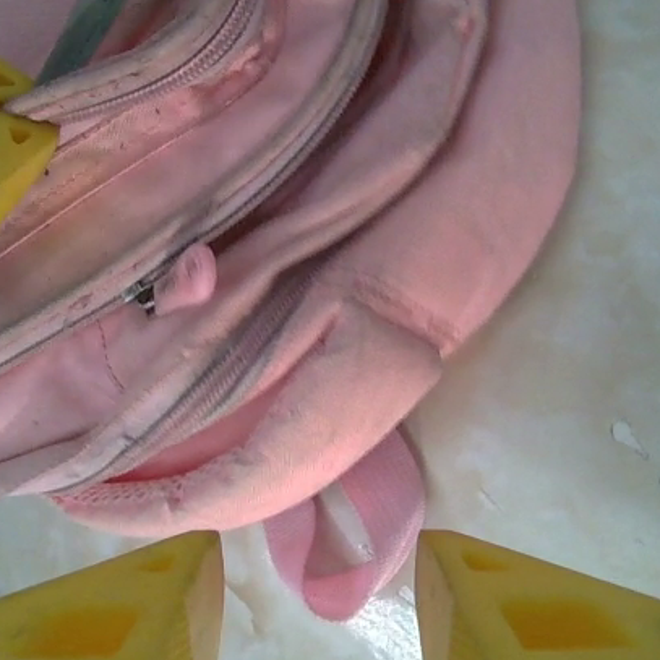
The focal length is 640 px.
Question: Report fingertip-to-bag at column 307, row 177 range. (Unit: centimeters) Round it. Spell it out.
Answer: eleven centimetres

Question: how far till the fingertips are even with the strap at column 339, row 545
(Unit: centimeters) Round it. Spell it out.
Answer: nine centimetres

